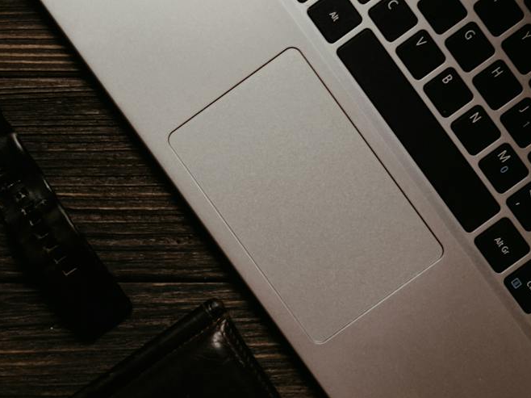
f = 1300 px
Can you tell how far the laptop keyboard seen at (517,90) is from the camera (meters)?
0.517 meters

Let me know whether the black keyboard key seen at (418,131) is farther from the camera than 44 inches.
No

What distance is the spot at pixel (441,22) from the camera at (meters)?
0.521 meters

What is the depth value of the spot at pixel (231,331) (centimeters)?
54.4 centimeters

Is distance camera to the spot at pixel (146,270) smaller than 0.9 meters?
Yes

